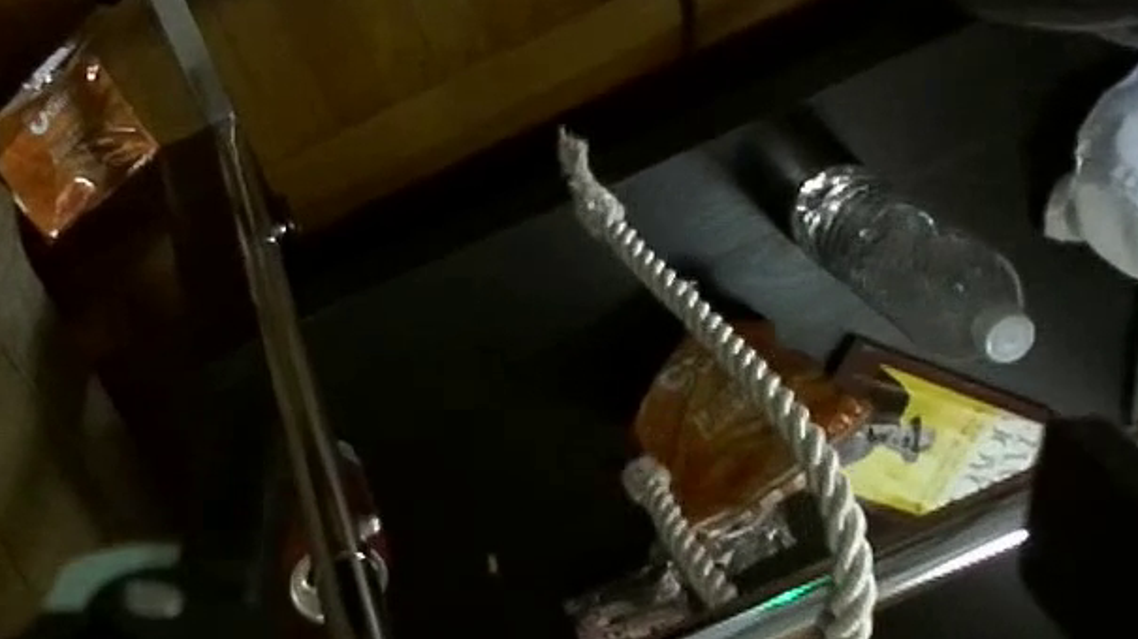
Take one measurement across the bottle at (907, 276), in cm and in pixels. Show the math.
Real size: about 5.9 cm
Opposite edges: (881, 312), (947, 224)
Size in the image = sqrt((947 - 881)^2 + (312 - 224)^2) = 110 px
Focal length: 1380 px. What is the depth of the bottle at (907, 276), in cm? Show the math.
Distance = focal length * real size / size in the image = 1380 * 5.9 / 110 = 74.0 cm
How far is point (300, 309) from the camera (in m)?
0.84
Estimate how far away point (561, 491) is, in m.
0.91
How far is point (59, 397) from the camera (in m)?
1.04
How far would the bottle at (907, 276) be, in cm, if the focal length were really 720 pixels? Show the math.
Distance = focal length * real size / size in the image = 720 * 5.9 / 110 = 38.6 cm
